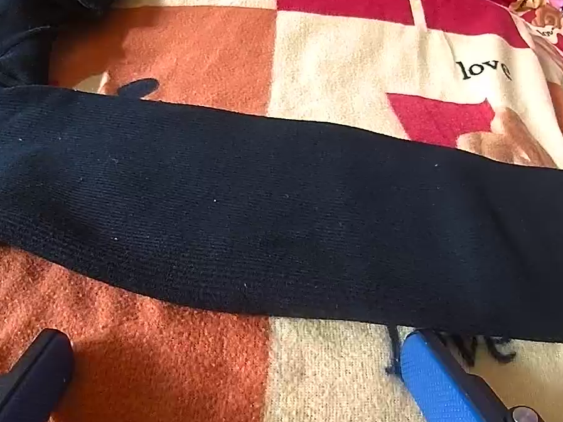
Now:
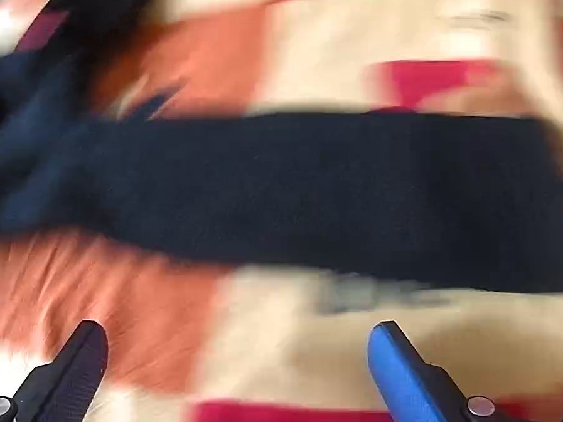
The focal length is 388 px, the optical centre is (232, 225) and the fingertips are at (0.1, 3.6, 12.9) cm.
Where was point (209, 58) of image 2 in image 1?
[196, 57]
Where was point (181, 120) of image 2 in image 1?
[181, 117]
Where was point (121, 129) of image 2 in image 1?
[97, 115]
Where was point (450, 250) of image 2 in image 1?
[509, 299]
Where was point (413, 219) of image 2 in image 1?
[472, 264]
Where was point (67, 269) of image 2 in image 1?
[19, 297]
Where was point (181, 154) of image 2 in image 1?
[186, 158]
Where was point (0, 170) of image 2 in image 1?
out of view
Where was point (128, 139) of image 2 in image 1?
[107, 128]
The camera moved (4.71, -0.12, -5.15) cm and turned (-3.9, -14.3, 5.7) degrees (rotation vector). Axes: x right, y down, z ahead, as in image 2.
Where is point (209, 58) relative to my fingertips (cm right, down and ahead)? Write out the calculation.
In image 1: (196, 57)
Lens distortion: large, but it mostly cancels out here
Corrected for the turn = (196, 57) rotated by (3.9, 14.3, -5.7) degrees = (275, 24)
Parallax in x = 275 - 209 = 66 px
Pixels from centre = 275 - 232 = 43 px
Depth = (focal length × move right - pixels from centre × move ahead) / parallax = (388 × 4.71 - 43 × (-5.15)) / 66 = (1827.48 - (-221.45)) / 66 = 2048.93 / 66 = 31.0 cm
Right of the camera ≈ -1.9 cm
Down from the camera ≈ -14.4 cm
Offset = (right, down, depth) - fingertips = (-1.9, -14.4, 31.0) - (0.1, 3.6, 12.9) = (-2.0, -18.0, 18.1) cm
Would the fingertips close on that exact spot? no
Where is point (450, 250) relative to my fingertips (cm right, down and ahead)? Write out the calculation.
In image 1: (509, 299)
Lens distortion: too large to triangulate
Depth ≈ 14.5 cm
Right of the camera ≈ 9.2 cm
Down from the camera ≈ 1.1 cm
Offset = (right, down, depth) - fingertips = (9.2, 1.1, 14.5) - (0.1, 3.6, 12.9) = (9.1, -2.5, 1.6) cm
Would the fingertips close on that exact spot? no
